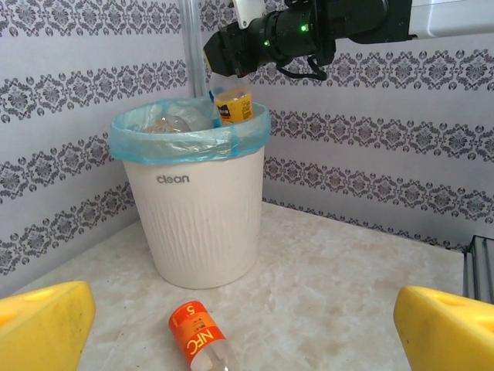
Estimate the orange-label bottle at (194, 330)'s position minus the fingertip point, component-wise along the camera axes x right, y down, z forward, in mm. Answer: -64, 156, 312
